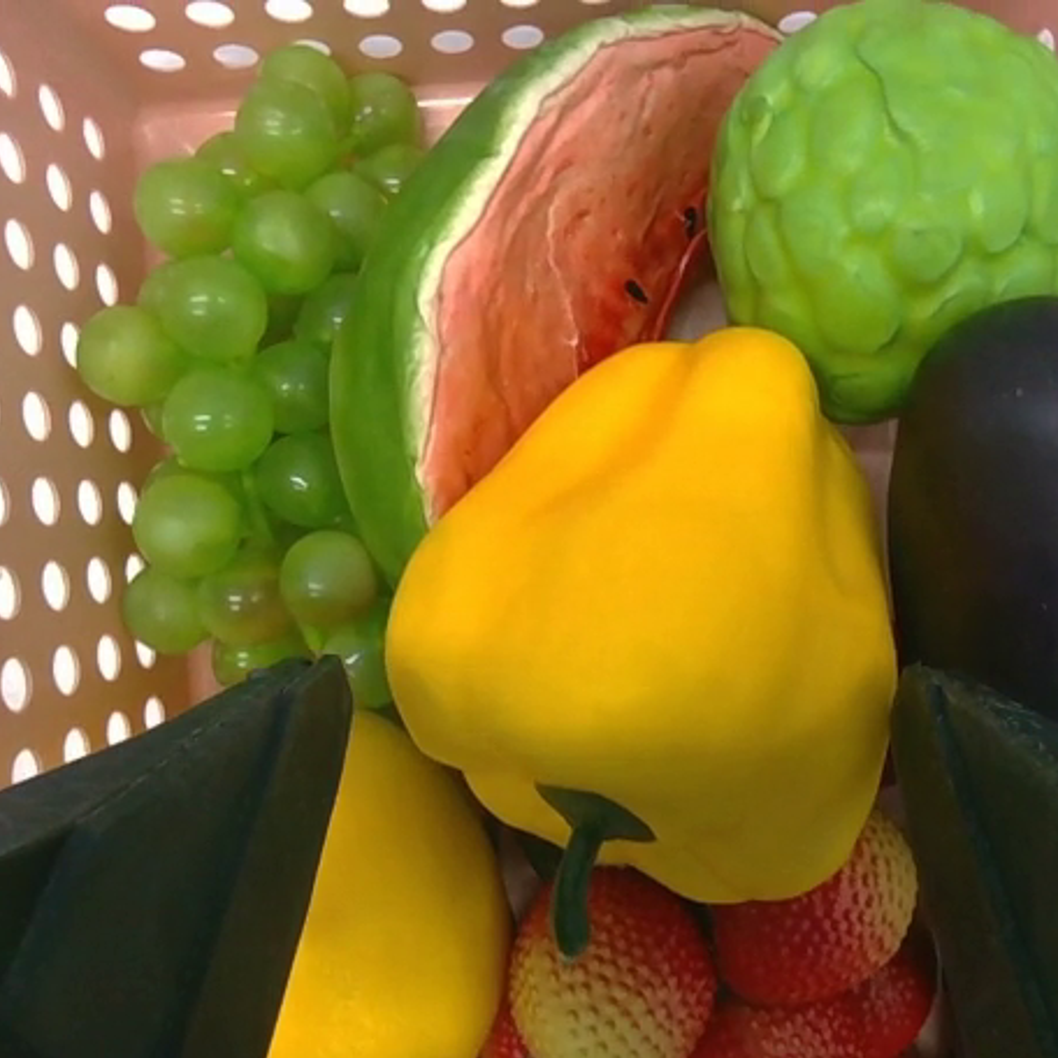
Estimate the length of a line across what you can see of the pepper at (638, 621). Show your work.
Physical size ≈ 8.5 cm
Endpoints: (576, 380), (711, 903)
Size in the image = √((711 - 576)² + (903 - 380)²) = 540 px
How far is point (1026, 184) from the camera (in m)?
0.161
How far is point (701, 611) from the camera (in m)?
0.127
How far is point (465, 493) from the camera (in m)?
0.171
